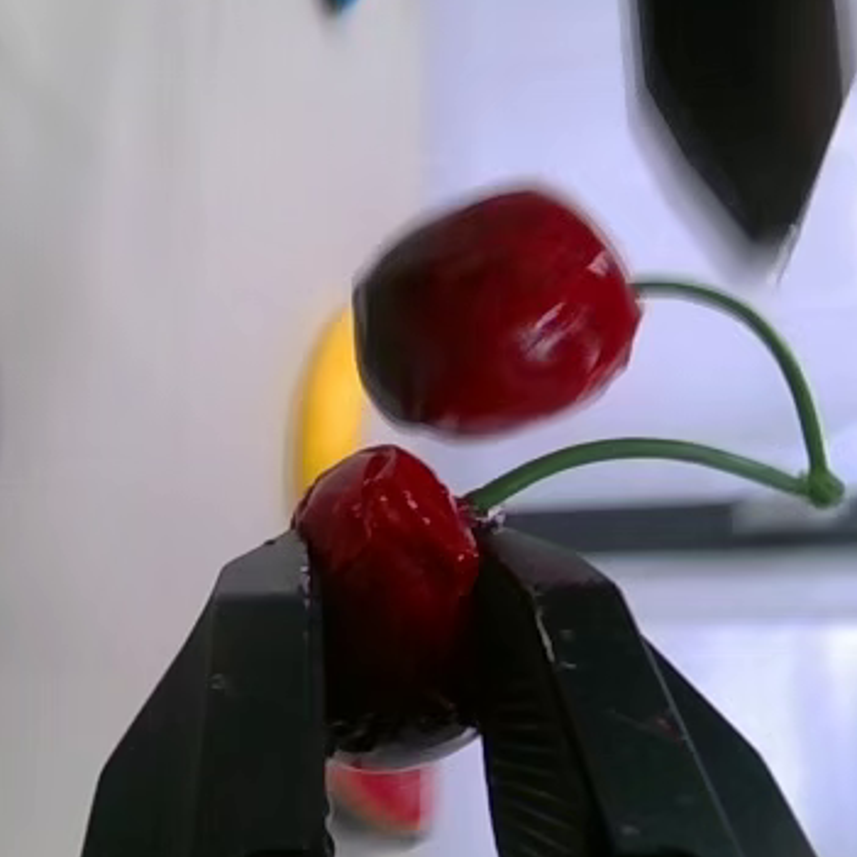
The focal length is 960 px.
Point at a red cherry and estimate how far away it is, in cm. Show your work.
Pixel: (501, 313)
Opposite edges: (359, 370), (622, 265)
Apparent span = sqrt((622 - 359)**2 + (370 - 265)**2) = 283 px
Real span ~ 3.0 cm
Distance = focal length * real span / apparent span = 960 * 3.0 / 283 = 10.2 cm
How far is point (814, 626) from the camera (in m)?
0.77
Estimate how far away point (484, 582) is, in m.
0.09
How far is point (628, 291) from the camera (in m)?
0.10
